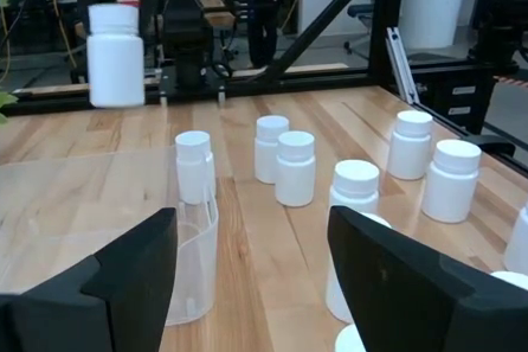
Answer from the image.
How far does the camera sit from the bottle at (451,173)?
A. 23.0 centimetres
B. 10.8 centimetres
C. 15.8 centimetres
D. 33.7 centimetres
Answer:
D. 33.7 centimetres
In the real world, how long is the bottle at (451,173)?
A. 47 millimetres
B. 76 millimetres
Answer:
B. 76 millimetres
